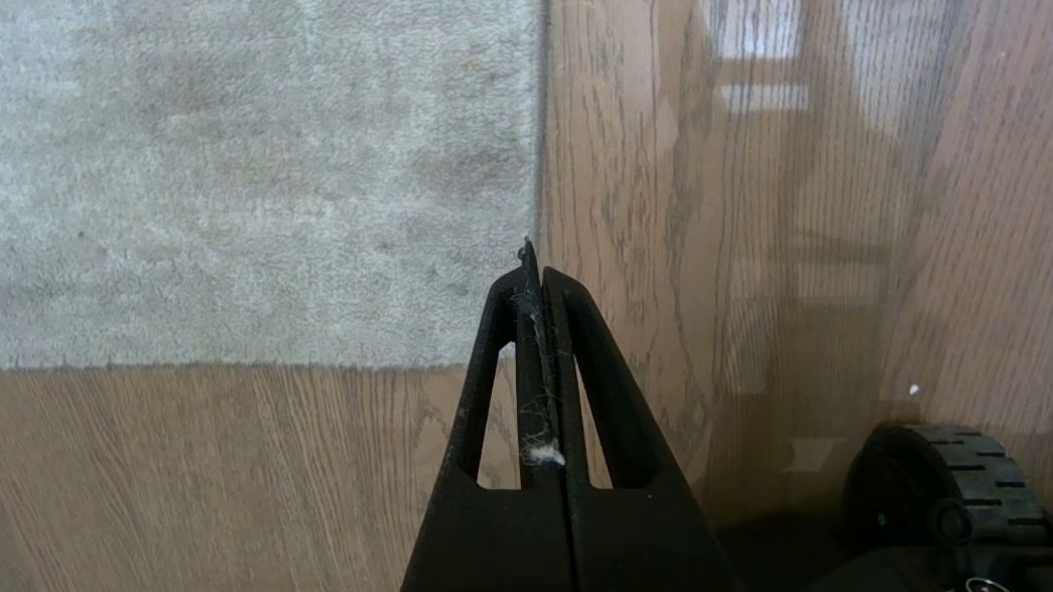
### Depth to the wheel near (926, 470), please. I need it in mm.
The estimated depth of the wheel near (926, 470) from the camera is 466 mm.

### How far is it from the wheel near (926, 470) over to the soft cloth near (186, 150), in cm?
The distance from the wheel near (926, 470) to the soft cloth near (186, 150) is 57.1 cm.

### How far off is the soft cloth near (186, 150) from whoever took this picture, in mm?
The soft cloth near (186, 150) is at a depth of 453 mm.

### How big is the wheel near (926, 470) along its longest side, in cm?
In real life, the wheel near (926, 470) is about 12.8 cm long.

